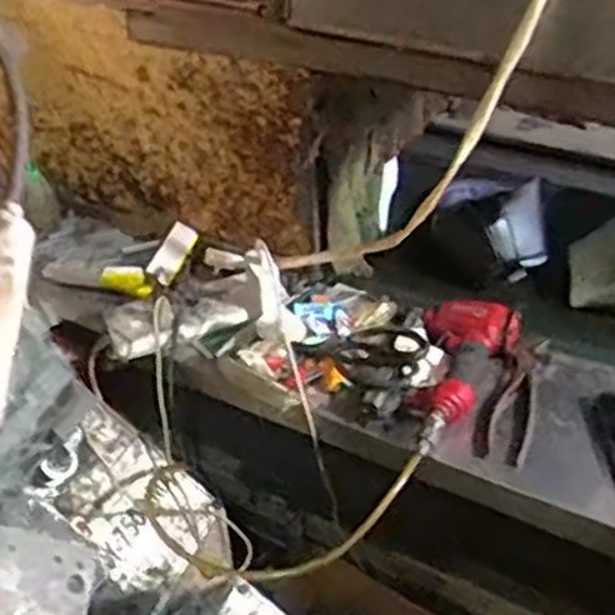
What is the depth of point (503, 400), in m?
0.989
